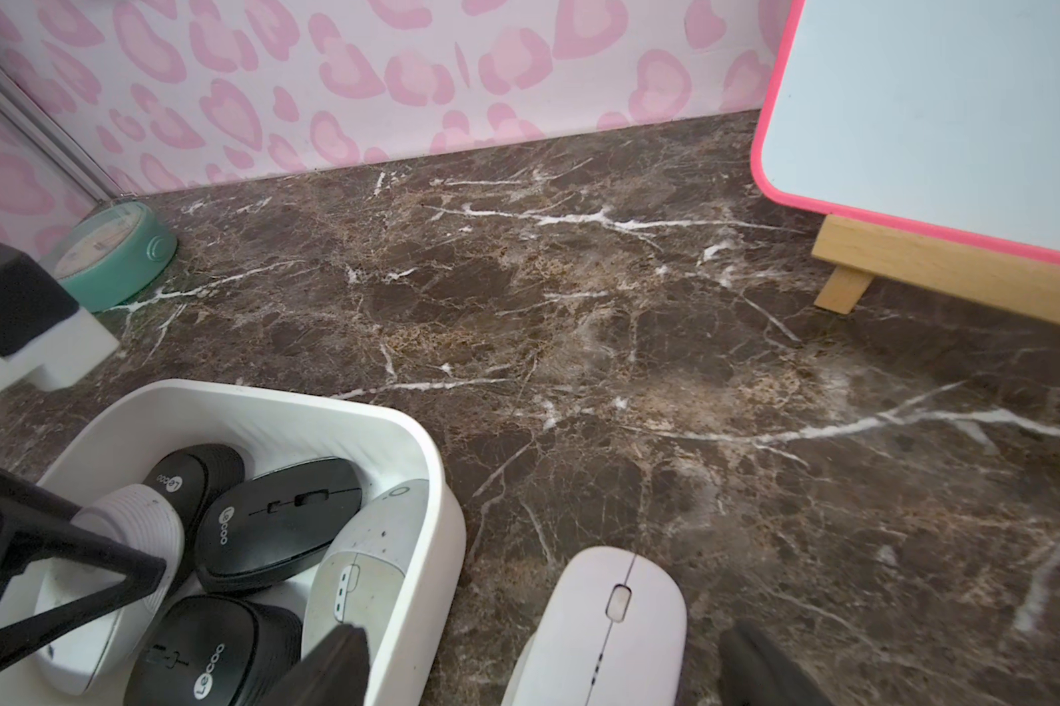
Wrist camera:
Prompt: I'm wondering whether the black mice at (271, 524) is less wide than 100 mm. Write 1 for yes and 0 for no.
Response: 1

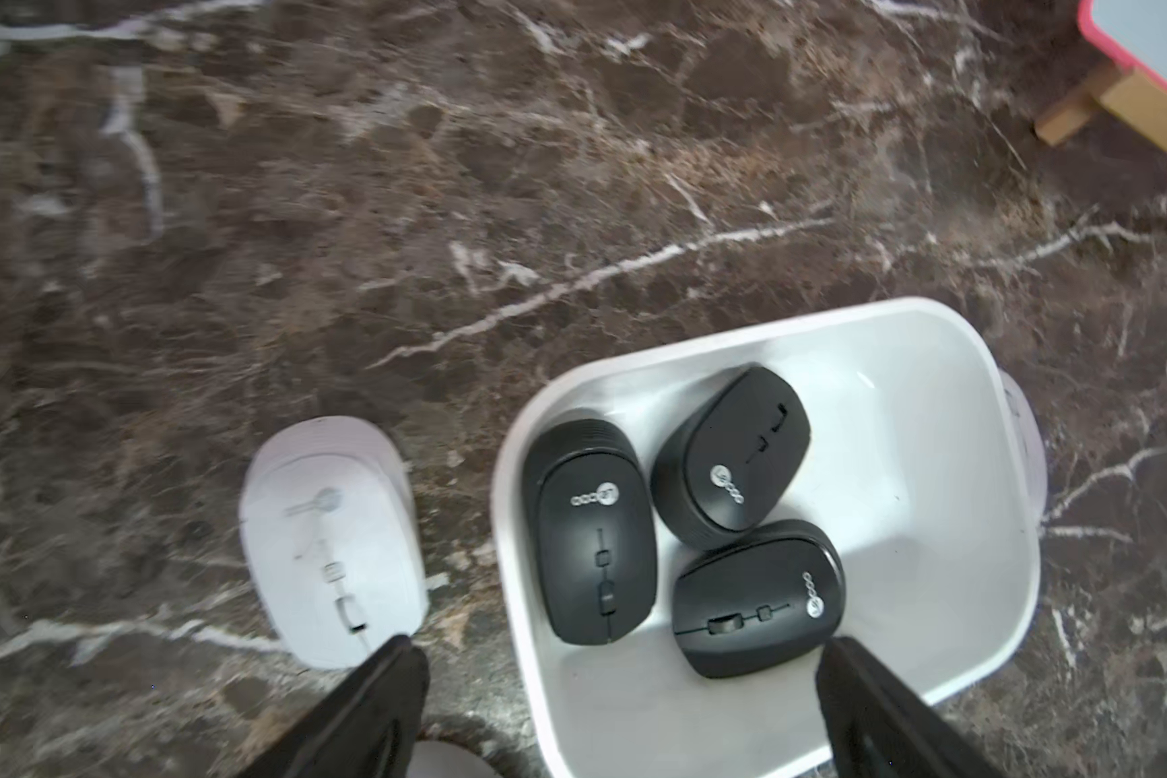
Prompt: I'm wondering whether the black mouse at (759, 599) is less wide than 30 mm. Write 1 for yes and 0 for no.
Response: 0

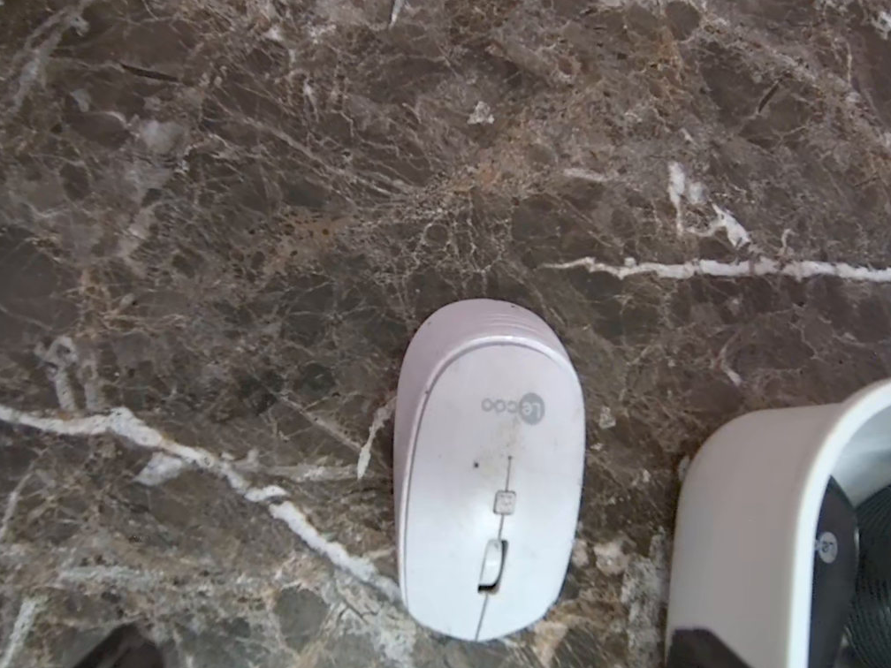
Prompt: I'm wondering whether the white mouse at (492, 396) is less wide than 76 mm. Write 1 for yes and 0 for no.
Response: 1

